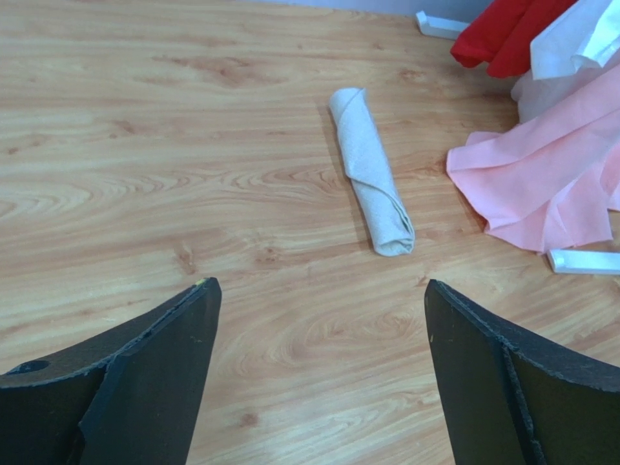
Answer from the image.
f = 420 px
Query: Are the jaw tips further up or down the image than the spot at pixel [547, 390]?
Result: The jaw tips are further up in the image.
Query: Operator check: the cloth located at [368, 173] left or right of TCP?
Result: Easy: right.
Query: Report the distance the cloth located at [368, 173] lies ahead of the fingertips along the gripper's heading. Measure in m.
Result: 0.319 meters.
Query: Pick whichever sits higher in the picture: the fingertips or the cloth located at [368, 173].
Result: In the picture, the cloth located at [368, 173] appears higher than the fingertips.
